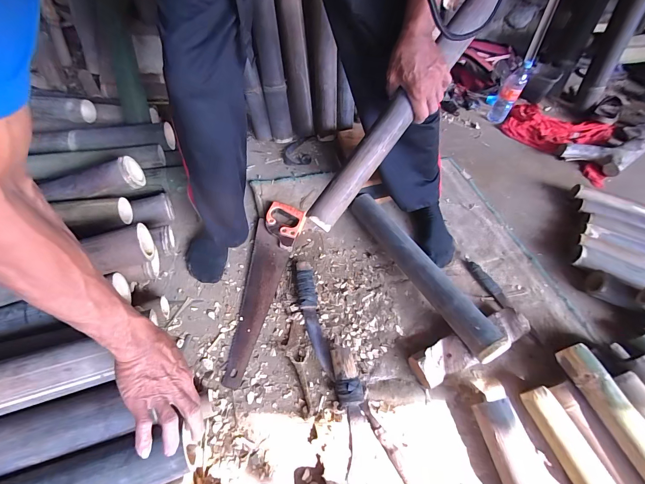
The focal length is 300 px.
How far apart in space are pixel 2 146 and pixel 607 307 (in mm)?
1156

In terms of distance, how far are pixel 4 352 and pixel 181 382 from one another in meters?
0.317

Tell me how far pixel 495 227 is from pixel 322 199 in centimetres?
67.6

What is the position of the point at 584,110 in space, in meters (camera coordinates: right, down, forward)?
(1.172, -0.586, 1.326)

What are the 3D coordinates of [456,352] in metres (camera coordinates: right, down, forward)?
(0.297, 0.245, 0.659)

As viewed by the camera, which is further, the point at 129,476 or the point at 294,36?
the point at 294,36

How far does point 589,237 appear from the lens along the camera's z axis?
2.900 ft

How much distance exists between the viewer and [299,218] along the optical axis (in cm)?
87.1

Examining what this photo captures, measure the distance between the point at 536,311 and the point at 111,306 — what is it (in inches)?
36.40

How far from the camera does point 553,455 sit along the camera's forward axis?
560mm

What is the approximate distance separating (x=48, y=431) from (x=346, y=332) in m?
0.533

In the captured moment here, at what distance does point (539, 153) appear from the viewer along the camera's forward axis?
1.158m

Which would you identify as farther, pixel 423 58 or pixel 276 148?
pixel 276 148

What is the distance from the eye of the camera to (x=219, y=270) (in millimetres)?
788

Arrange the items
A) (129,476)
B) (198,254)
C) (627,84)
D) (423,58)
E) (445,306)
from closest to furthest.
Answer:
(129,476)
(423,58)
(445,306)
(198,254)
(627,84)

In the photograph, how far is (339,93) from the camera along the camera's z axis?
1018mm

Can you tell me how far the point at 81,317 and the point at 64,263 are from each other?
6.9 centimetres

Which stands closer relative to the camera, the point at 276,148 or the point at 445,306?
the point at 445,306

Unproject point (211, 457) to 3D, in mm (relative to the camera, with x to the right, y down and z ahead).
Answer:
(-208, 405, 558)

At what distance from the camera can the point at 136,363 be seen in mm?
396

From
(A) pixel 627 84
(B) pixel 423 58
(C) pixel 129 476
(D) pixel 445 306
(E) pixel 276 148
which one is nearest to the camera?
(C) pixel 129 476

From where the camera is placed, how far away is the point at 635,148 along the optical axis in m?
1.174

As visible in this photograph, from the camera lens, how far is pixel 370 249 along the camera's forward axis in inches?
33.82
